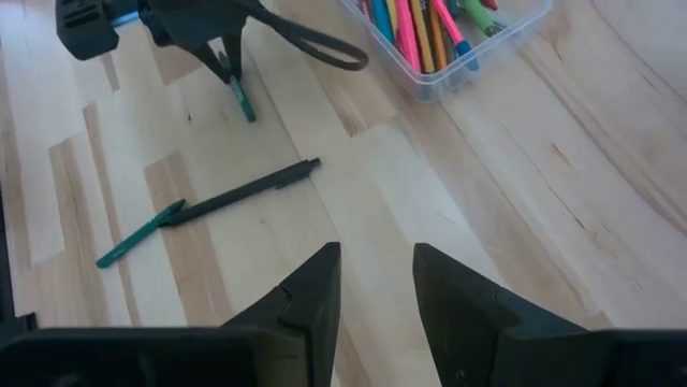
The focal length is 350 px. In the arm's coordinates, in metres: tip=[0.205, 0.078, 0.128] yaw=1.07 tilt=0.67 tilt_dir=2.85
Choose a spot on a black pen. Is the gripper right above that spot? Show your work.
Black pen: at (294, 172)
Where the gripper would land: (394, 282)
Offset right in the image ≈ -0.078 m
Offset up in the image ≈ 0.088 m
Image right, in the arm's axes = (cos(yaw), sin(yaw)) = (cos(1.07), sin(1.07)) = (0.480, 0.877)
Image up, in the arm's axes = (-sin(yaw), cos(yaw)) = (-0.877, 0.480)
Move = offset right × image right + offset up × image up = -0.078 × (0.480, 0.877) + 0.088 × (-0.877, 0.480) = (-0.115, -0.026) m
New position = tip + move = (0.205, 0.078) + (-0.115, -0.026) = (0.090, 0.052) m
Length of the move = √((-0.115)² + (-0.026)²) = 0.118 m
Lined up (within 0.02 m)? 0.118 ≥ 0.02, so no
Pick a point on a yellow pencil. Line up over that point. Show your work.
Yellow pencil: at (427, 60)
Where the gripper would land: (394, 282)
Offset right in the image ≈ 0.034 m
Offset up in the image ≈ 0.171 m
Image right, in the arm's axes = (cos(yaw), sin(yaw)) = (cos(1.07), sin(1.07)) = (0.480, 0.877)
Image up, in the arm's axes = (-sin(yaw), cos(yaw)) = (-0.877, 0.480)
Move = offset right × image right + offset up × image up = 0.034 × (0.480, 0.877) + 0.171 × (-0.877, 0.480) = (-0.134, 0.112) m
New position = tip + move = (0.205, 0.078) + (-0.134, 0.112) = (0.071, 0.190) m
Length of the move = √((-0.134)² + 0.112²) = 0.175 m
Lined up to begin with (within 0.02 m)? 0.175 ≥ 0.02, so no
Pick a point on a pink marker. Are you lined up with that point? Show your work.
Pink marker: at (406, 31)
Where the gripper would land: (394, 282)
Offset right in the image ≈ 0.017 m
Offset up in the image ≈ 0.193 m
Image right, in the arm's axes = (cos(yaw), sin(yaw)) = (cos(1.07), sin(1.07)) = (0.480, 0.877)
Image up, in the arm's axes = (-sin(yaw), cos(yaw)) = (-0.877, 0.480)
Move = offset right × image right + offset up × image up = 0.017 × (0.480, 0.877) + 0.193 × (-0.877, 0.480) = (-0.161, 0.108) m
New position = tip + move = (0.205, 0.078) + (-0.161, 0.108) = (0.044, 0.186) m
Length of the move = √((-0.161)² + 0.108²) = 0.194 m
Lined up (within 0.02 m)? 0.194 ≥ 0.02, so no
